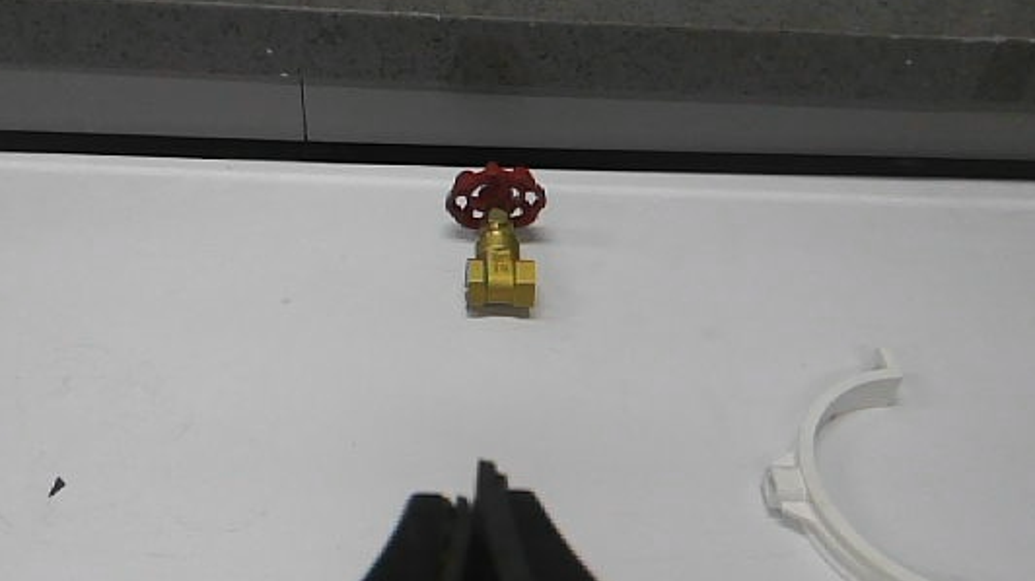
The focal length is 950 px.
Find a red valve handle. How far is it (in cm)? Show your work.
Position in the image: (508, 189)
Edge pixels: (447, 196), (543, 192)
Size in pixels = sqrt((543 - 447)^2 + (196 - 192)^2) = 96 px
Real size ≈ 5.0 cm
Depth = focal length * real size / size in pixels = 950 * 5.0 / 96 = 49.5 cm
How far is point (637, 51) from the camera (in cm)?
50.3
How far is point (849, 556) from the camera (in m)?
0.381
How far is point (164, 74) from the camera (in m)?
0.516
